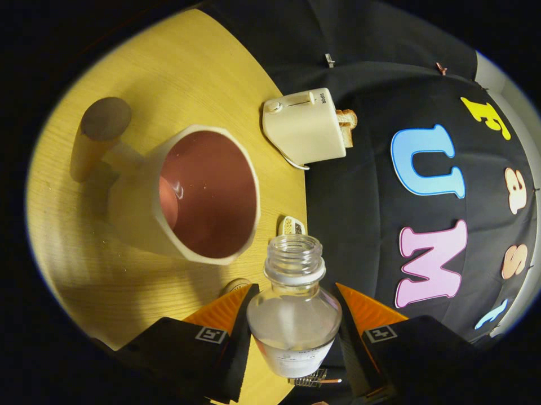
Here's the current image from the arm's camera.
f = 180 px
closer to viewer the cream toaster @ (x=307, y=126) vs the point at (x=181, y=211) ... point at (x=181, y=211)
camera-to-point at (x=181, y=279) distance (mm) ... 158
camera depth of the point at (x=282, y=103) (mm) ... 346
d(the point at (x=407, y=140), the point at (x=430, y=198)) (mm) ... 254
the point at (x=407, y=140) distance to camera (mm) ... 496
